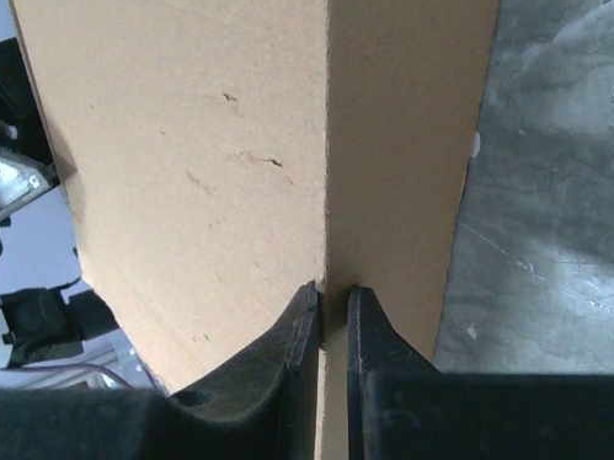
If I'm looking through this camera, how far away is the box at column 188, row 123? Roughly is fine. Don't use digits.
One hundred eighty-two millimetres.
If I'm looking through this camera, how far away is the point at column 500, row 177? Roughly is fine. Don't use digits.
One hundred fifty-four millimetres.
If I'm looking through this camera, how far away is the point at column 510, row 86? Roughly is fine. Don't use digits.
One hundred forty-two millimetres.
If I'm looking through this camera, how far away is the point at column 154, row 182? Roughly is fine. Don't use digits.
Two hundred twenty-eight millimetres.
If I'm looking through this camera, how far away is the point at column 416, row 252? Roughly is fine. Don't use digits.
One hundred sixty-five millimetres.
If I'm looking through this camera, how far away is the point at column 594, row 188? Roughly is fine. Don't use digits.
One hundred twenty-nine millimetres.
